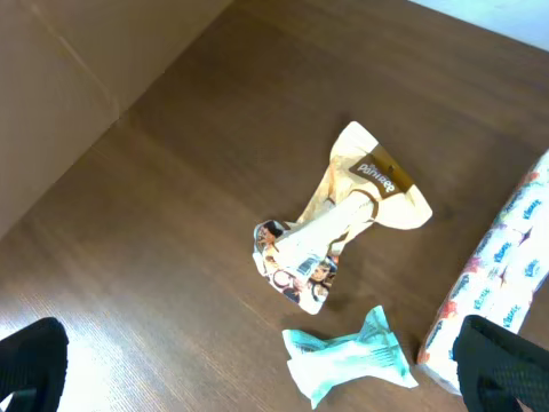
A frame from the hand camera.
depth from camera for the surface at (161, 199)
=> around 0.523 metres
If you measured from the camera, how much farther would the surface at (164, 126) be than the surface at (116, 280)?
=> around 0.087 metres
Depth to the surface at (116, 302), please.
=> around 0.474 metres
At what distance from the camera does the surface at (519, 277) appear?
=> around 0.345 metres
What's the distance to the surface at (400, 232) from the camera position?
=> around 0.450 metres
